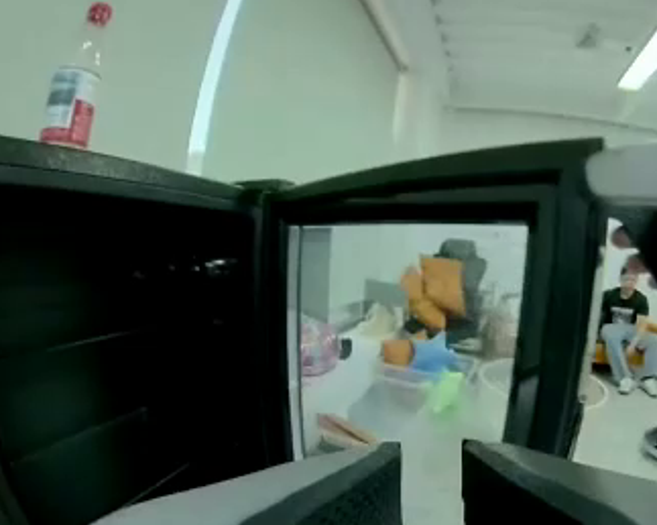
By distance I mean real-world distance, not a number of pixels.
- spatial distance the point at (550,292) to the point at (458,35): 119.4 in
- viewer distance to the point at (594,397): 35.9 in
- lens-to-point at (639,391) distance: 61.2 in
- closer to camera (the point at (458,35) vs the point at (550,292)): the point at (550,292)
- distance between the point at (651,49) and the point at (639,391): 105.8 in
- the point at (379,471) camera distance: 3.3 in
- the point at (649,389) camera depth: 59.3 in
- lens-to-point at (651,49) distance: 42.3 in
